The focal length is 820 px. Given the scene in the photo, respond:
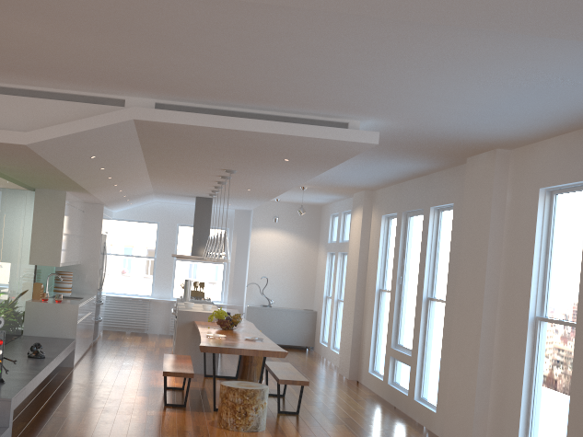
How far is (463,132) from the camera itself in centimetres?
635

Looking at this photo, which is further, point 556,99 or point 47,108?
point 47,108

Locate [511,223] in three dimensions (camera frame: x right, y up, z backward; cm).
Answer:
(183, -4, -687)

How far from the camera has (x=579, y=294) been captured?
18.5 ft

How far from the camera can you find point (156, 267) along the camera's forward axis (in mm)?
15608

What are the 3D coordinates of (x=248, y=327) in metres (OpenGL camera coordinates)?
(-0.56, -1.42, -10.48)

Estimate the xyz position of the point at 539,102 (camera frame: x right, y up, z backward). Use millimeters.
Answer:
(1519, 709, -5124)

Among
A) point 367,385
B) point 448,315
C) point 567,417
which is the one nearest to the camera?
point 567,417

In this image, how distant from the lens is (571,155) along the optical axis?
5969 mm

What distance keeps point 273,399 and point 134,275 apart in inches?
276

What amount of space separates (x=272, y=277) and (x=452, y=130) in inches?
370

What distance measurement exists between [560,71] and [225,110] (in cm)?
260

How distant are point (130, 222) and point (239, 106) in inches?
398

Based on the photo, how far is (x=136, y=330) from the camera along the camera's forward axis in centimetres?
1551

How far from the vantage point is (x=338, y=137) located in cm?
607

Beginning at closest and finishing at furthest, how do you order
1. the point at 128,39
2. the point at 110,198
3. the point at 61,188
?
the point at 128,39
the point at 61,188
the point at 110,198

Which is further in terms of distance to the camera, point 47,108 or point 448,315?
point 448,315

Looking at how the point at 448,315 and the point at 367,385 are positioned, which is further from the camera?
the point at 367,385

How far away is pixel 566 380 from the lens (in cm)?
584

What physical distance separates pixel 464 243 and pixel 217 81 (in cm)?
329

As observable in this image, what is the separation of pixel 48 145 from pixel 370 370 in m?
6.29

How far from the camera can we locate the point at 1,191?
8415 millimetres

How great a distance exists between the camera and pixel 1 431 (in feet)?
19.5
